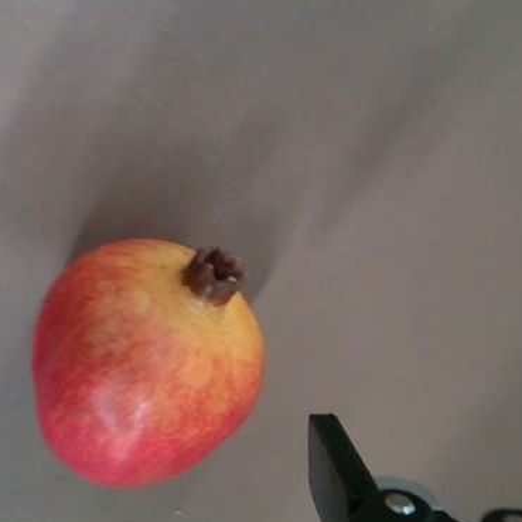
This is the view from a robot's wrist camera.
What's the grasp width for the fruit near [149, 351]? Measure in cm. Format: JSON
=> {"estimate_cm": 7.1}
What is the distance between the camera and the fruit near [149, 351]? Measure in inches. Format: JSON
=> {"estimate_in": 5.8}
